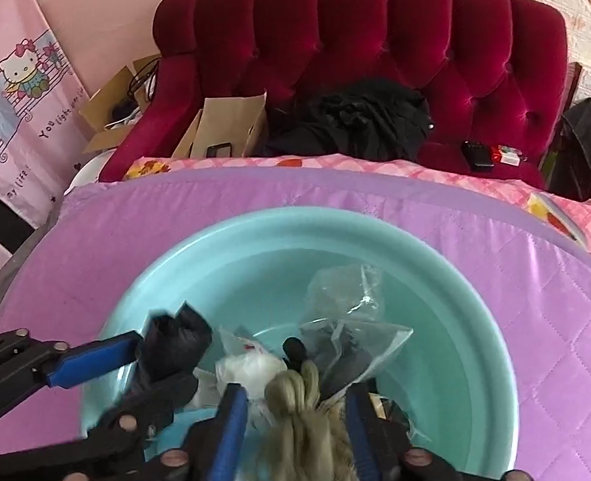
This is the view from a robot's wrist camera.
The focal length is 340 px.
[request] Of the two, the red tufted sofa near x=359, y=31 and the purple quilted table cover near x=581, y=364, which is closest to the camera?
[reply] Out of the red tufted sofa near x=359, y=31 and the purple quilted table cover near x=581, y=364, closest to the camera is the purple quilted table cover.
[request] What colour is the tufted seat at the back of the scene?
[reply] The tufted seat is deep red.
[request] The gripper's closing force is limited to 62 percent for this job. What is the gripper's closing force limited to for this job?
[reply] 62 percent
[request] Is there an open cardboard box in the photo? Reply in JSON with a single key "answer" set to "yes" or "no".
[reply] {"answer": "yes"}
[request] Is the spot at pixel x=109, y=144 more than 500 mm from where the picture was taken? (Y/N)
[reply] Y
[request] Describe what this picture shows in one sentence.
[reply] A black and blue gripper reaches over a round teal basin holding clear plastic and other bits, set on a purple quilted cover in front of a red tufted sofa.
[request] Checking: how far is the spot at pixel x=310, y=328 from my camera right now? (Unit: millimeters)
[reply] Relative to the camera, the spot at pixel x=310, y=328 sits at a depth of 218 mm.
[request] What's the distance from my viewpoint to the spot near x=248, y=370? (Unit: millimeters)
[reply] From where the picture was taken, the spot near x=248, y=370 is about 201 mm away.
